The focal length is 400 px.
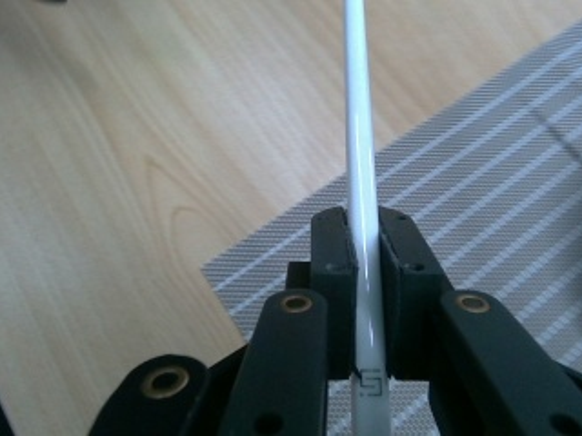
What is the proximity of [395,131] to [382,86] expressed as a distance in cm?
2.8

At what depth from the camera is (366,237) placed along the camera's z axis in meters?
0.09

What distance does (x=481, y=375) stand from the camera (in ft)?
0.17

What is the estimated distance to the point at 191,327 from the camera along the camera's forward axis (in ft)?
0.57

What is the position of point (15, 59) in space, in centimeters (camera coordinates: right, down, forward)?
(-14.4, -8.4, 21.8)

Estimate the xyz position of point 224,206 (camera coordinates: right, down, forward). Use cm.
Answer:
(-3.1, -0.6, 19.0)

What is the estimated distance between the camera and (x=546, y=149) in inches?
7.63

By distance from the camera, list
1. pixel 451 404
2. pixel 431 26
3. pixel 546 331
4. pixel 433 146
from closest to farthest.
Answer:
pixel 451 404 < pixel 546 331 < pixel 433 146 < pixel 431 26

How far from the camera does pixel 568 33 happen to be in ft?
0.71

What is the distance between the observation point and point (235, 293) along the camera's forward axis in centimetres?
17.7

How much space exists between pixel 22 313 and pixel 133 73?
0.415 ft

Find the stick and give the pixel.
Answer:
(357, 128)

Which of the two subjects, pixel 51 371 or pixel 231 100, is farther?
pixel 231 100

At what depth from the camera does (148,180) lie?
19.5 centimetres

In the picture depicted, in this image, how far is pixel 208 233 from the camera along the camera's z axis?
18.6 cm

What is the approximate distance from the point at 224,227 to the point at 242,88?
0.08 metres

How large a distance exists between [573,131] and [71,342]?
0.26 meters

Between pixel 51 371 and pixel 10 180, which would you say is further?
pixel 10 180
